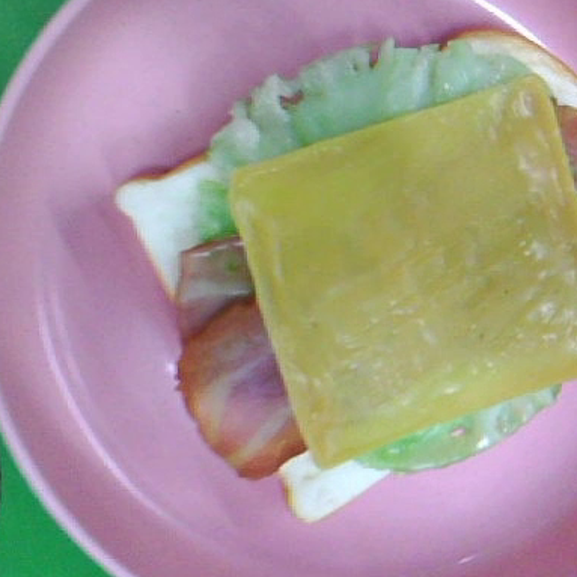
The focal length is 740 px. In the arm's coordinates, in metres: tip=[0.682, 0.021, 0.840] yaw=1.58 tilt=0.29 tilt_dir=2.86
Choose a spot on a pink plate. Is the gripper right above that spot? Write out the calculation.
Pink plate: pixel (217, 3)
Spot straight below the gripper: (266, 348)
Error right in the image ≈ -0.012 m
Error up in the image ≈ 0.089 m
Image right, in the arm's axes = (cos(yaw), sin(yaw)) = (cos(1.58), sin(1.58)) = (-0.009, 1.000)
Image up, in the arm's axes = (-sin(yaw), cos(yaw)) = (-1.000, -0.009)
Move = error right × image right + error up × image up = -0.012 × (-0.009, 1.000) + 0.089 × (-1.000, -0.009) = (-0.089, -0.013) m
Target = tip + move = (0.682, 0.021) + (-0.089, -0.013) = (0.593, 0.008) m
Distance to move = √((-0.089)² + (-0.013)²) = 0.090 m
Lined up (within 0.02 m)? 0.090 ≥ 0.02, so no
